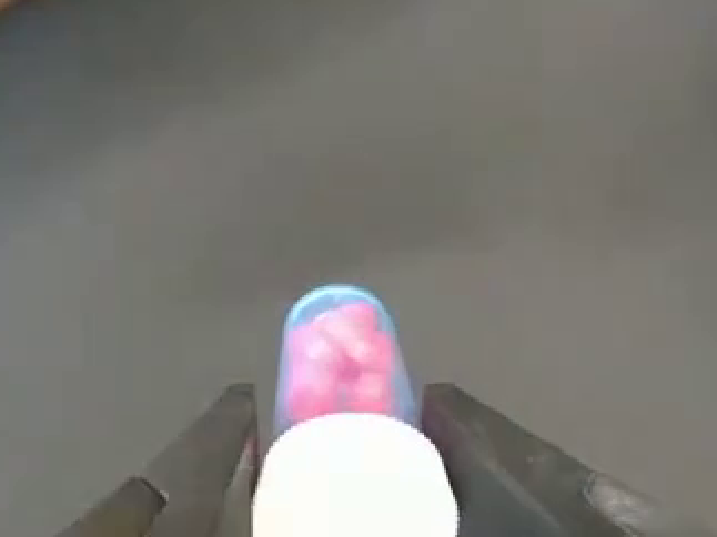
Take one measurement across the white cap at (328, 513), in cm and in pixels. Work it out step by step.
Real size ≈ 2.3 cm
Edge pixels: (254, 513), (458, 513)
Size in the image = 458 - 254 = 204 px
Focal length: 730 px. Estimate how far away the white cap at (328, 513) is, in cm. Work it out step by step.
Depth = focal length · real size / size in the image = 730 · 2.3 / 204 = 8.2 cm
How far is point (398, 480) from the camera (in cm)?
8.2
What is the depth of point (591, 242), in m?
0.243
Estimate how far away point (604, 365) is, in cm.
25.1
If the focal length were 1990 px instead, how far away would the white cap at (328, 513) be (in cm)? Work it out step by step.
Depth = focal length · real size / size in the image = 1990 · 2.3 / 204 = 22.4 cm
